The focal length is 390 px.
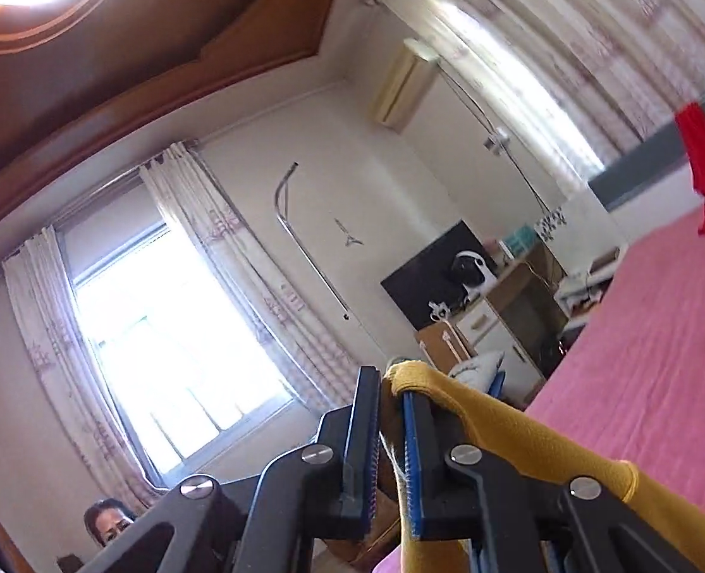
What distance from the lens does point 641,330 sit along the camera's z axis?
102.4cm

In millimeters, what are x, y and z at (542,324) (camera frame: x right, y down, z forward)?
(1233, 253, 2321)

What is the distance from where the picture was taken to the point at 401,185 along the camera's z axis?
2.878 m

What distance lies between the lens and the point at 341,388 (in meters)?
2.272

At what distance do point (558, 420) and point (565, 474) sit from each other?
1103mm

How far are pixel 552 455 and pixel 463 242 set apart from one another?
2.595m

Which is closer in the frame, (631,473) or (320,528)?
(320,528)

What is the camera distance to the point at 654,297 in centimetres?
111.1

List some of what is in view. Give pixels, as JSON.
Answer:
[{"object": "mustard-yellow garment", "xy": [530, 439]}]

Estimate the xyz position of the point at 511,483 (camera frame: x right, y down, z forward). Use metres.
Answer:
(0.031, 0.040, 0.066)

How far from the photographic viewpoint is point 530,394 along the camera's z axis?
6.933 ft

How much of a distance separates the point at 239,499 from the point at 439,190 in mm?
3031

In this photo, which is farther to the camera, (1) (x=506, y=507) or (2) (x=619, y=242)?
(2) (x=619, y=242)

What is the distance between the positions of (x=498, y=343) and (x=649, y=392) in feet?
4.814

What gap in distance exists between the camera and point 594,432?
80.8cm

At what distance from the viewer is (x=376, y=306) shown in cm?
255.7

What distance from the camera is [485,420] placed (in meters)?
0.106

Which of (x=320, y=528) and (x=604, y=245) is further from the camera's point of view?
(x=604, y=245)
